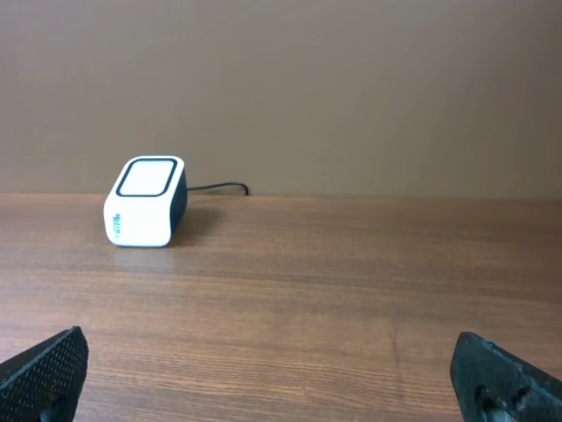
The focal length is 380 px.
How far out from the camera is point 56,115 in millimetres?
612

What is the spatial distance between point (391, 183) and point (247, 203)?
0.234m

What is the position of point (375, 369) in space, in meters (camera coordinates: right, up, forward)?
(0.078, -0.131, 0.316)

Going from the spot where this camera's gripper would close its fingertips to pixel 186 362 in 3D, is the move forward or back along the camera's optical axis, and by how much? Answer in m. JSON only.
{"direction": "forward", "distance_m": 0.229}

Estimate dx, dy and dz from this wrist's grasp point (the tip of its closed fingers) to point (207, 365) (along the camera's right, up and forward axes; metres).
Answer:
(-0.060, -0.097, 0.227)

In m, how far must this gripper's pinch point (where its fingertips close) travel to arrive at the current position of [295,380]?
0.237

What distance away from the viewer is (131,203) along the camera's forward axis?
48.4 centimetres

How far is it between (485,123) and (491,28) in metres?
0.128

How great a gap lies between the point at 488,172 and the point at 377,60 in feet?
0.814

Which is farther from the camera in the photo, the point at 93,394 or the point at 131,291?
the point at 131,291

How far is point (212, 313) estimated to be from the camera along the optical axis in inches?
15.02

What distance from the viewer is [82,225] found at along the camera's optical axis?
563mm

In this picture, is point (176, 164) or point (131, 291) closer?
point (131, 291)

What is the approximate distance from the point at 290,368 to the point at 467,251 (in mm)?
287

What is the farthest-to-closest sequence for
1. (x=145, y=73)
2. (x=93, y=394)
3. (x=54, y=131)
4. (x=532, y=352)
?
(x=54, y=131) > (x=145, y=73) > (x=532, y=352) > (x=93, y=394)

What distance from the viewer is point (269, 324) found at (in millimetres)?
366

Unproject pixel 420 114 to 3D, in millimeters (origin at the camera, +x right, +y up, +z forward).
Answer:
(206, 143, 565)

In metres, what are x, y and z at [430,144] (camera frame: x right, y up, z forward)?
(0.227, 0.101, 0.585)

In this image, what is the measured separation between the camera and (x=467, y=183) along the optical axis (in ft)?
1.991

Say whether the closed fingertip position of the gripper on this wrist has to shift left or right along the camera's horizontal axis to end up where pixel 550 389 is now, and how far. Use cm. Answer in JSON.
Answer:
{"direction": "right", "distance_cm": 5.0}

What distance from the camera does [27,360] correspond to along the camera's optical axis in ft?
0.237

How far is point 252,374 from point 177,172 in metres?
0.310

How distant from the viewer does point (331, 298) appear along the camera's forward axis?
1.311ft

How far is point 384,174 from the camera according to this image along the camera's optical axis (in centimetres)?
61.1

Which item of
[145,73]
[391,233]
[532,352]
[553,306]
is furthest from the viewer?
[145,73]

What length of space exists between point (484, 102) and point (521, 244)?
208 millimetres

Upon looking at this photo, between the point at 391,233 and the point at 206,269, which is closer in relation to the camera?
the point at 206,269
